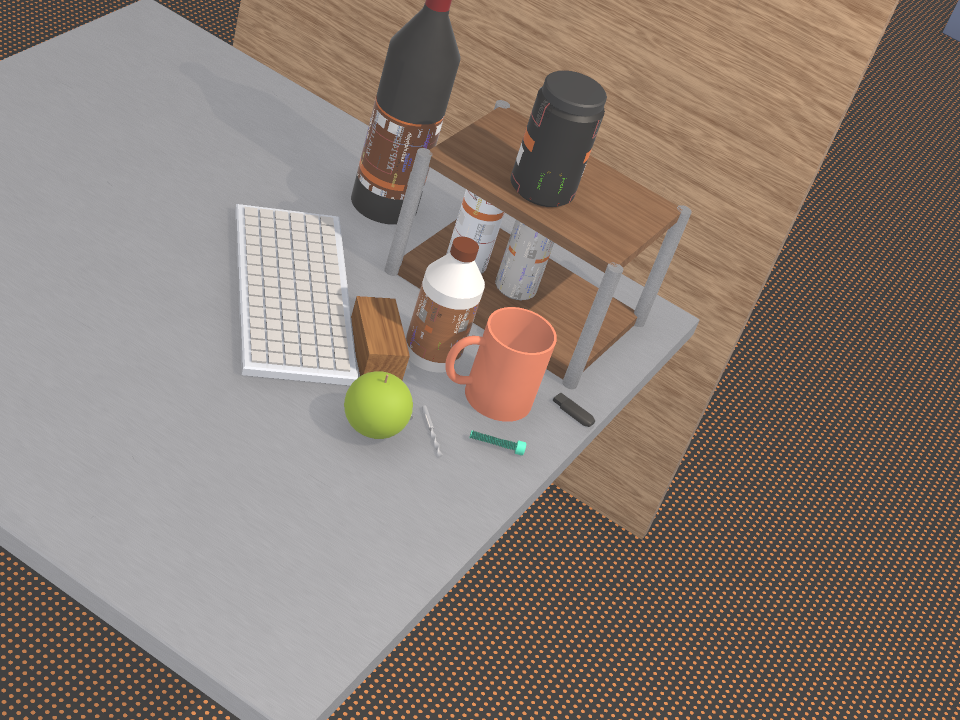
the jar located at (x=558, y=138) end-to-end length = 0.16 metres
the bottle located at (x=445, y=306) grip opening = 0.07 metres
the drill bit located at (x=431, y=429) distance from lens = 1.80 metres
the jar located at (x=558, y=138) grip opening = 0.08 metres
